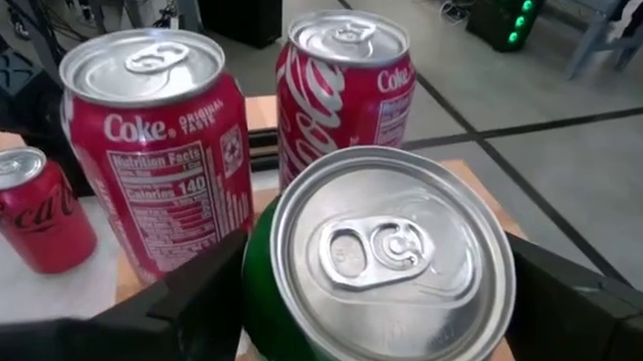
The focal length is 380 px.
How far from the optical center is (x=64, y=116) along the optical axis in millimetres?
127

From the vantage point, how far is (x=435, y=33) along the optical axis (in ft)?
10.029

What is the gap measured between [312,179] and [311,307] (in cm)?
3.0

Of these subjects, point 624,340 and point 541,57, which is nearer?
point 624,340

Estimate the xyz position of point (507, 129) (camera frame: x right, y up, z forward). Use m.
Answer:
(1.051, 0.290, 2.120)

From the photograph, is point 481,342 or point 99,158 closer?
point 481,342

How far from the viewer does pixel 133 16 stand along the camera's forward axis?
250.1 centimetres

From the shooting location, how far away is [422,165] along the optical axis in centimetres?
9.6

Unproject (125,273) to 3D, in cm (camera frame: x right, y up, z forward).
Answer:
(-10.7, -5.1, 20.8)

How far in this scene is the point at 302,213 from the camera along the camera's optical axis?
3.43 inches

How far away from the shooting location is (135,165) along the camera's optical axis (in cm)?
12.6

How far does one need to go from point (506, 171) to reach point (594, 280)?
1.972m

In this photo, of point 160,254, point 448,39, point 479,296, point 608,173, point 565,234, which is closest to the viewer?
point 479,296

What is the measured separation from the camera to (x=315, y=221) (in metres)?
0.087

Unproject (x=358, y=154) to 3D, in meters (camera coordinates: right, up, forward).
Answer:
(0.009, 0.006, 0.096)

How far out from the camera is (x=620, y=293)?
6.7 centimetres

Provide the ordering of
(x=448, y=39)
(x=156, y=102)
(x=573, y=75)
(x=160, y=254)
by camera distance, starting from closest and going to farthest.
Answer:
(x=156, y=102)
(x=160, y=254)
(x=573, y=75)
(x=448, y=39)

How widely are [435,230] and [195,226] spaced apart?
98 millimetres

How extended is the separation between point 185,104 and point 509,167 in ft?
6.543

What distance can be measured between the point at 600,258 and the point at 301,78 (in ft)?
5.819

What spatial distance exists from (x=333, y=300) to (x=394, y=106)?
10.2 cm

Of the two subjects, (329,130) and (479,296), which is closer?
(479,296)

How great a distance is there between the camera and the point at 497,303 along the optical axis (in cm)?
8.0
